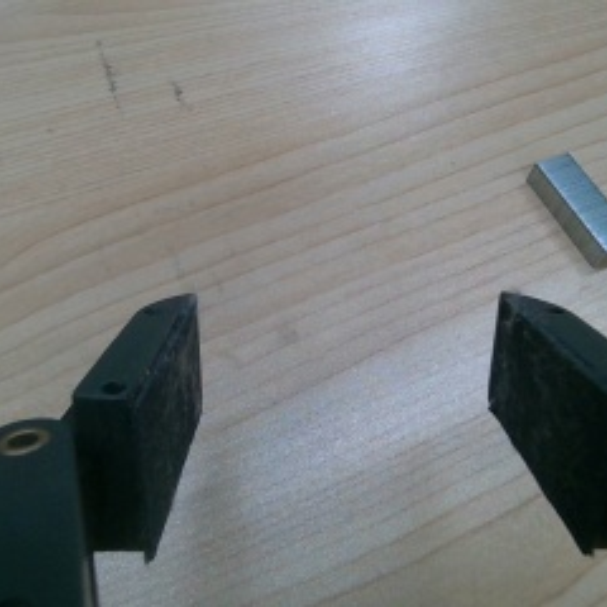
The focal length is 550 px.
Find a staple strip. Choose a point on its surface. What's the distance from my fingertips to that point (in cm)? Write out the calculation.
Where the fingertips would meet: at (341, 335), depth ≈ 11.2 cm
Staple strip: at (585, 211), depth ≈ 15.9 cm
Forward = object depth − fingertip depth = 15.9 − 11.2 = 4.7 cm
Right of the fingertips ≈ 7.6 cm
Down from the fingertips ≈ -3.3 cm
Straight-line distance = √(forward² + right² + down²) = √(4.7² + 7.6² + (-3.3)²) = 9.5 cm
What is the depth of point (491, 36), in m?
0.21
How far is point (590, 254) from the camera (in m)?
0.16
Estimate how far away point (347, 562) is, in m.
0.12
